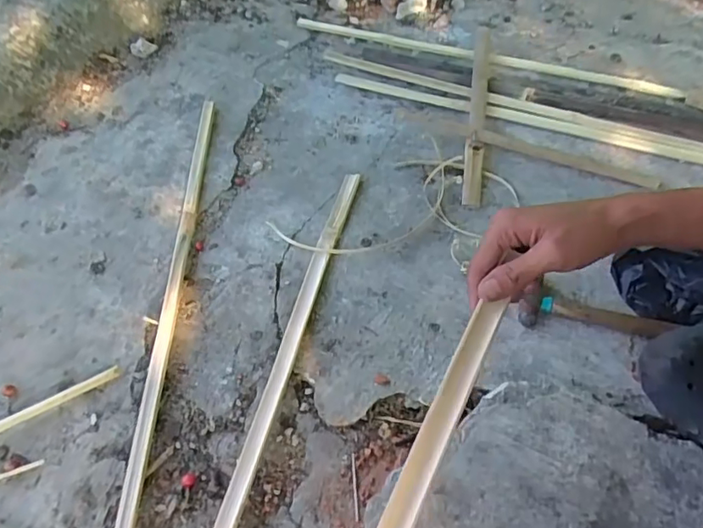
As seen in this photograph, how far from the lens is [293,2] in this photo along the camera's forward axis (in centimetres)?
117.8

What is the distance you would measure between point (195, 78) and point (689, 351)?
91.0 centimetres

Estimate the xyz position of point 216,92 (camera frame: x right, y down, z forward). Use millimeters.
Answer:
(-245, -314, 1005)

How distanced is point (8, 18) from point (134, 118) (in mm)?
321

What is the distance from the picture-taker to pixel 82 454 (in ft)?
2.221

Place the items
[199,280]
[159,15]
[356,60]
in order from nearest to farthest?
[199,280], [356,60], [159,15]

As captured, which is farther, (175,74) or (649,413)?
(175,74)

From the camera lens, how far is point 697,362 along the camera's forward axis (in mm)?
570

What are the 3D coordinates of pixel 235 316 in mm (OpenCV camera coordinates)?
(-156, 70, 757)

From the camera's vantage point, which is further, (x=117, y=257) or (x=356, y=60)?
(x=356, y=60)

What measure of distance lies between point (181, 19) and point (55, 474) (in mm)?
917

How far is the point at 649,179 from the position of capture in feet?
2.666

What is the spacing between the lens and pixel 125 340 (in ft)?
2.462

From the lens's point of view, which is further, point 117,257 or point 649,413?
point 117,257

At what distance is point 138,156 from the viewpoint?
0.935 metres

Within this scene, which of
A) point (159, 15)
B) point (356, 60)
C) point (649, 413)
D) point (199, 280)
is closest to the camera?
point (649, 413)

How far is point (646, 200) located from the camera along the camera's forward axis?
0.427 meters

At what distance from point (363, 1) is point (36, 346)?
35.19 inches

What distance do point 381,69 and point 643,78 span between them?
46.5cm

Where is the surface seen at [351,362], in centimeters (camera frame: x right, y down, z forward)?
(0.1, 12.1, 69.2)

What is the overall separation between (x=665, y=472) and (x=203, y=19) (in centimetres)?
113.7

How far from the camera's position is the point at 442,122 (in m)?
0.914

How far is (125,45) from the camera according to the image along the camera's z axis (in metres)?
1.113
